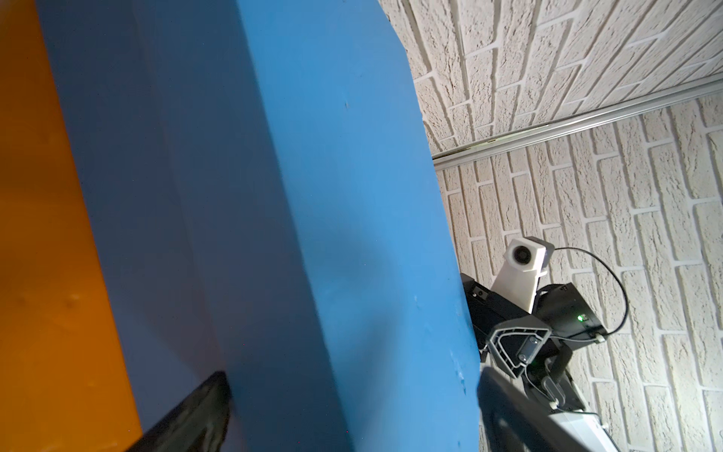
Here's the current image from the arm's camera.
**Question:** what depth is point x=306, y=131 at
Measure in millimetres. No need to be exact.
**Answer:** 79 millimeters.

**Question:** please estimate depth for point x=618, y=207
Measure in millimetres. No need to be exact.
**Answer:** 637 millimeters.

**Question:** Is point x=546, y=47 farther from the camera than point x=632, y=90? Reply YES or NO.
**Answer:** NO.

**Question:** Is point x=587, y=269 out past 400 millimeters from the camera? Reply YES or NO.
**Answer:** YES.

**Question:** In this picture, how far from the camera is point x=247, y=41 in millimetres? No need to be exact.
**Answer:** 66 millimeters.

